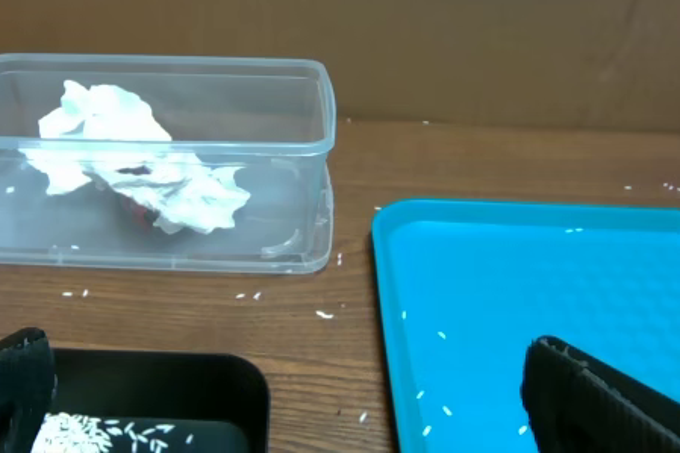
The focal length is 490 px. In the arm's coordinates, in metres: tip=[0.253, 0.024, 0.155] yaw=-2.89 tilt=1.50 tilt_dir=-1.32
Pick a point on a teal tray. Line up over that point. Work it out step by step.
Teal tray: pixel (641, 284)
Where the gripper would land: below the image
Gap right in the image ≈ 0.265 m
Gap up in the image ≈ 0.208 m
Image right, in the arm's axes = (cos(yaw), sin(yaw)) = (cos(-2.89), sin(-2.89)) = (-0.969, -0.249)
Image up, in the arm's axes = (-sin(yaw), cos(yaw)) = (0.249, -0.969)
Move = gap right × image right + gap up × image up = 0.265 × (-0.969, -0.249) + 0.208 × (0.249, -0.969) = (-0.205, -0.268) m
New position = tip + move = (0.253, 0.024) + (-0.205, -0.268) = (0.048, -0.244) m
Distance to move = √((-0.205)² + (-0.268)²) = 0.337 m
Lined up before the move (within 0.02 m)? 0.337 ≥ 0.02, so no
